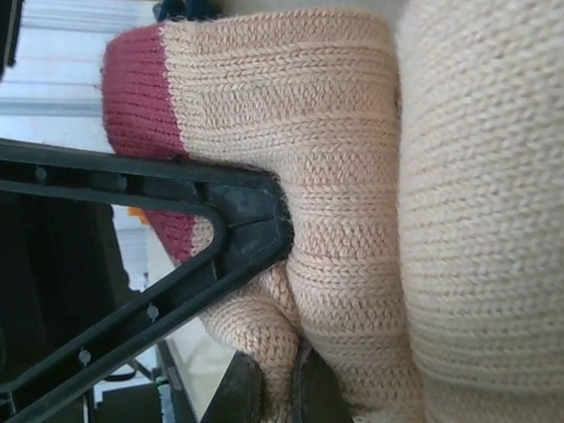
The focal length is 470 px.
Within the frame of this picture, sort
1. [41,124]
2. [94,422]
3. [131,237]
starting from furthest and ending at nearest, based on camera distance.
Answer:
1. [131,237]
2. [41,124]
3. [94,422]

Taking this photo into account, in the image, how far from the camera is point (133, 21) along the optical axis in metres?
0.649

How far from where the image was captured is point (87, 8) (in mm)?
625

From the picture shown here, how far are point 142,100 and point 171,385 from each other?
0.365m

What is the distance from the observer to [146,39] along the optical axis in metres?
0.089

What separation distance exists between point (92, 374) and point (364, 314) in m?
0.053

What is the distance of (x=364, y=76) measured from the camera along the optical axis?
3.07 inches

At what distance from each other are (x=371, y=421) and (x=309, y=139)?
0.163ft

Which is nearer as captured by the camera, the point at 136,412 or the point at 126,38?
the point at 126,38

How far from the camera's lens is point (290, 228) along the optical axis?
8.6 cm

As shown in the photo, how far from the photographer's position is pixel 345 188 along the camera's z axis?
0.078 meters

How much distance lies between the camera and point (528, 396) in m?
0.055

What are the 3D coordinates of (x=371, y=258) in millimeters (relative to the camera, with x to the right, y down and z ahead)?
(15, 8, 78)

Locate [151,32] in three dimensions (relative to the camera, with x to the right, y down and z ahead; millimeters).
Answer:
(-25, -34, 88)

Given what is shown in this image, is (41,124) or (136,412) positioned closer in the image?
(136,412)

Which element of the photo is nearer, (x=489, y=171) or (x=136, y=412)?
(x=489, y=171)

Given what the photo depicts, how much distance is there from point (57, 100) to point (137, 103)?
624mm

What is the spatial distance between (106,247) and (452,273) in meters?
0.087

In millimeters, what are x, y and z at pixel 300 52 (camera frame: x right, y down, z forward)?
(3, -26, 78)

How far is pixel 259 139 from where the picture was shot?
83 mm

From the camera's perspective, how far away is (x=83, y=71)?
639 mm

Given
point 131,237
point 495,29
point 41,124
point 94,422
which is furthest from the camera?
point 131,237
